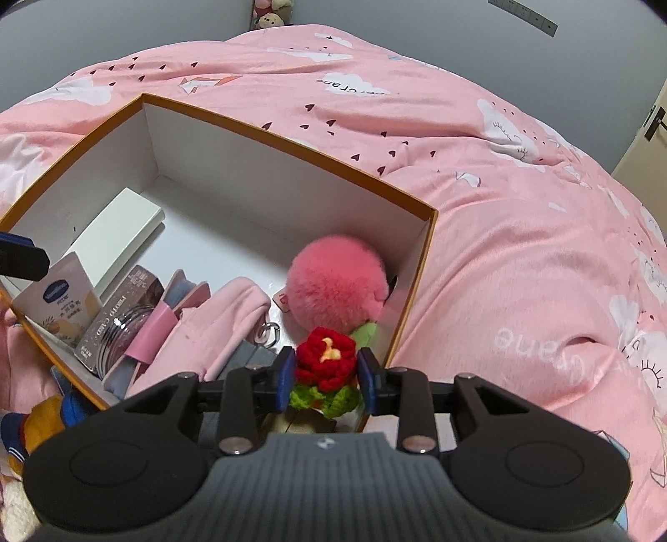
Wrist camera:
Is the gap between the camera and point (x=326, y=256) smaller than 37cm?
yep
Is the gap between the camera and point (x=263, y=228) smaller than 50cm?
yep
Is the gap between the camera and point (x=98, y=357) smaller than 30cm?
yep
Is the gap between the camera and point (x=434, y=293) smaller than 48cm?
yep
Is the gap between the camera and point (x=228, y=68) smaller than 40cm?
nope
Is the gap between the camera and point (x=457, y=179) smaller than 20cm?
nope
